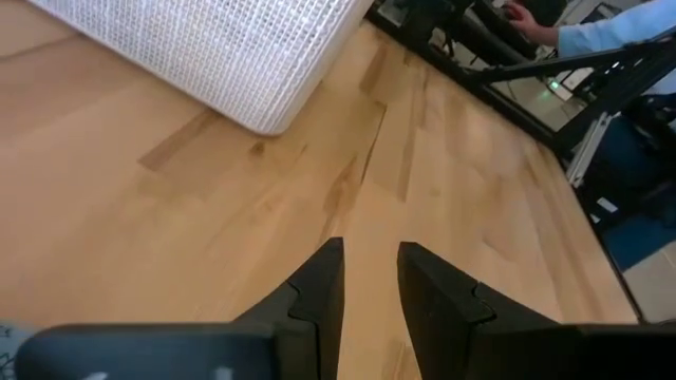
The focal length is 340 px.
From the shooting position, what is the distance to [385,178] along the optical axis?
30.6 cm

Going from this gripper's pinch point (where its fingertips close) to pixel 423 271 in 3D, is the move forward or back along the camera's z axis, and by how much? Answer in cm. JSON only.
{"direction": "back", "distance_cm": 2.8}

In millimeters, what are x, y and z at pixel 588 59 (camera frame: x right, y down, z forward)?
(436, -236, 595)

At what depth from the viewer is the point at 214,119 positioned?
0.799ft

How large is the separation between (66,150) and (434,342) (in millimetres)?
195

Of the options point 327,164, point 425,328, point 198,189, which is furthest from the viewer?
point 327,164

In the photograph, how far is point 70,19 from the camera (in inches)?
8.78

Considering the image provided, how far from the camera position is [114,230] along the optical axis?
159mm

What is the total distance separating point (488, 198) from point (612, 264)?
0.760 feet

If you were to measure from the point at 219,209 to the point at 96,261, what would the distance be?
64mm

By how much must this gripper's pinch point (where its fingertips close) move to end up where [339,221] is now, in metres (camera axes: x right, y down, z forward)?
(-0.011, 0.000, 0.131)

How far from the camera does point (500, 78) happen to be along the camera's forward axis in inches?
25.58

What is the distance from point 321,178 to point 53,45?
19.0cm

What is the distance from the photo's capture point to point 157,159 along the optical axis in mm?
197

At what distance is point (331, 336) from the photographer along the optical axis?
73mm

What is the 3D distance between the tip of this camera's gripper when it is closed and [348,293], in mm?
104

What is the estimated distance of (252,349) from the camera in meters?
0.036

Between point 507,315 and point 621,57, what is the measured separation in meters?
0.736

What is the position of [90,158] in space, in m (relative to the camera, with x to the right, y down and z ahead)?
(-0.130, -0.018, 0.176)

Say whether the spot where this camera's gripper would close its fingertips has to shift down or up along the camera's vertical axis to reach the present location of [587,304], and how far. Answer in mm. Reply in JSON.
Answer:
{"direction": "down", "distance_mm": 96}

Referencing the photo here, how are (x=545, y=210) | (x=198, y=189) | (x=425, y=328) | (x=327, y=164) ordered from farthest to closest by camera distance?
(x=545, y=210), (x=327, y=164), (x=198, y=189), (x=425, y=328)

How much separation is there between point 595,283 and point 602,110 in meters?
0.392

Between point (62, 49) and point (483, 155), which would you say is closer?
point (62, 49)

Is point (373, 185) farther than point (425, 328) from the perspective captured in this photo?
Yes

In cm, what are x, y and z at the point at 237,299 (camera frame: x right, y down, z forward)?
(-5.1, 5.2, 16.8)

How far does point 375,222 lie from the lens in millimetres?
261
